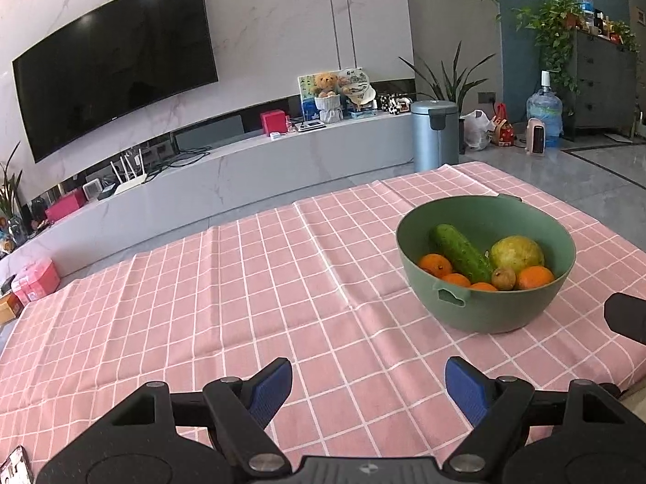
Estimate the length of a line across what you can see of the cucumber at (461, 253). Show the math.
Actual span ≈ 3.4 cm
Opposite edges: (451, 264), (472, 243)
Apparent span = √((472 - 451)² + (264 - 243)²) = 30 px
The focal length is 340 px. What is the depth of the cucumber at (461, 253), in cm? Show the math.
Distance = focal length × actual span / apparent span = 340 × 3.4 / 30 = 38.5 cm
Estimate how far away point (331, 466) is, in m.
0.060
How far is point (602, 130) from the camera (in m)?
2.494
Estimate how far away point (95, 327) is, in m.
0.410
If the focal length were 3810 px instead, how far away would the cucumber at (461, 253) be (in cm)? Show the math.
Distance = focal length × actual span / apparent span = 3810 × 3.4 / 30 = 431.8 cm
